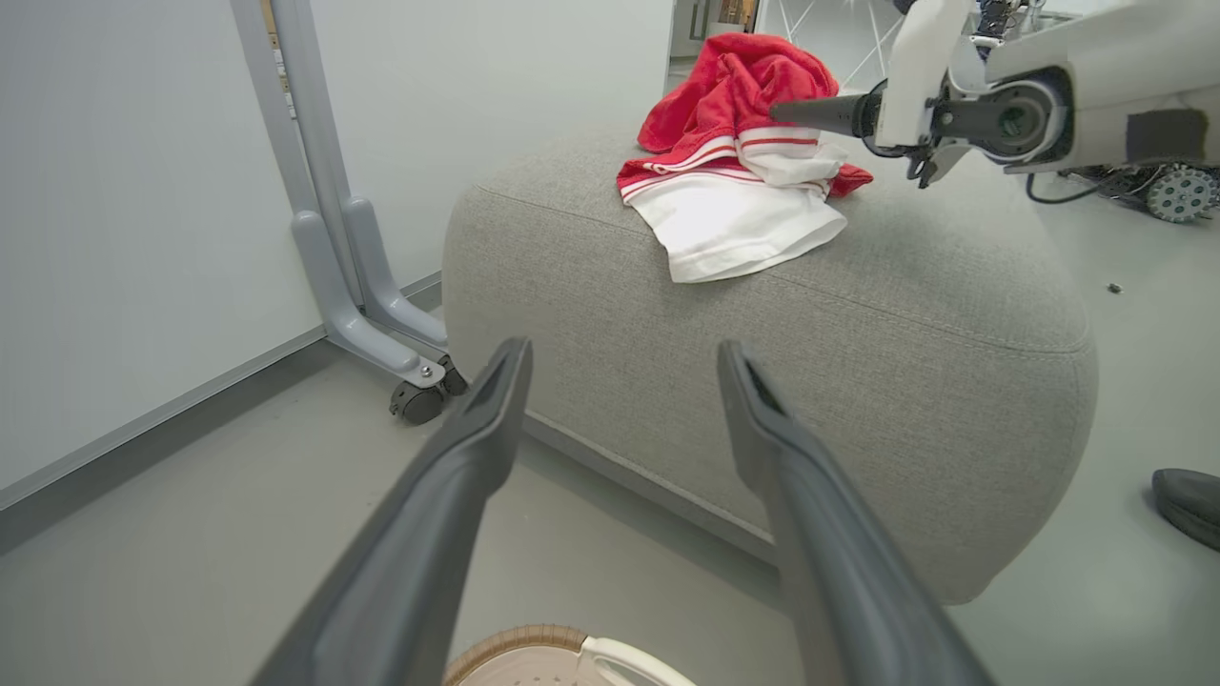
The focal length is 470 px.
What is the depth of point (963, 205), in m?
0.383
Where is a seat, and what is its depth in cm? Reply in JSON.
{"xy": [857, 314], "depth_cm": 30.2}
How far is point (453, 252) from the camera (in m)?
0.457
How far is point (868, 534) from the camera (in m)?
0.063
